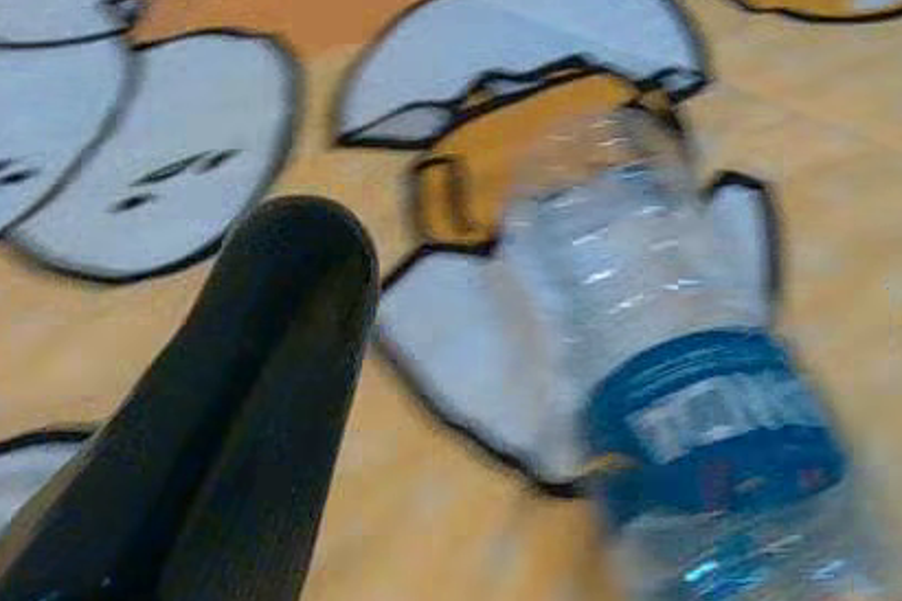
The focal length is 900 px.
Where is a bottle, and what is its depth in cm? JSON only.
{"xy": [745, 553], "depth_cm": 18.2}
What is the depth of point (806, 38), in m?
0.337
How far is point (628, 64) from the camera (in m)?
0.332
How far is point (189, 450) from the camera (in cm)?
6.2
